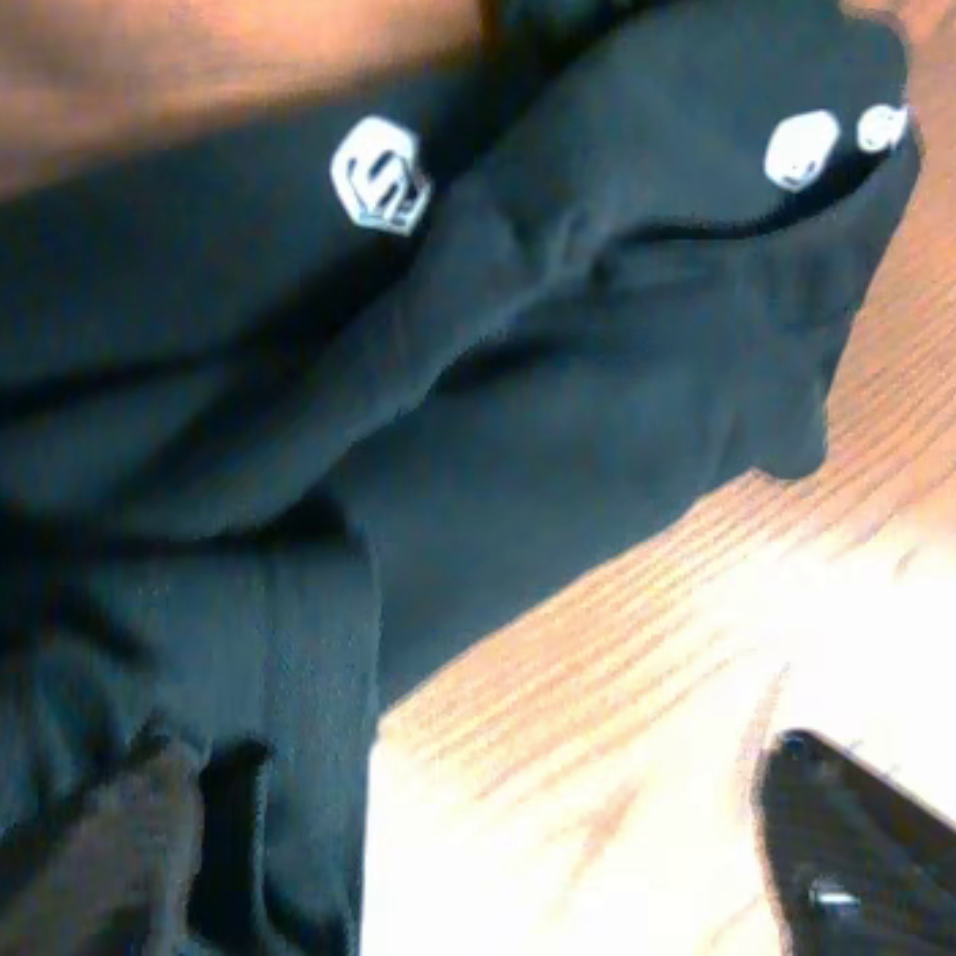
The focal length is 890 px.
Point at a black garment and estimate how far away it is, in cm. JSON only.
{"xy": [53, 469], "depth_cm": 14.6}
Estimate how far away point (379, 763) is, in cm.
20.5
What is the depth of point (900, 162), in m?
0.222
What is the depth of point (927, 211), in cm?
34.2
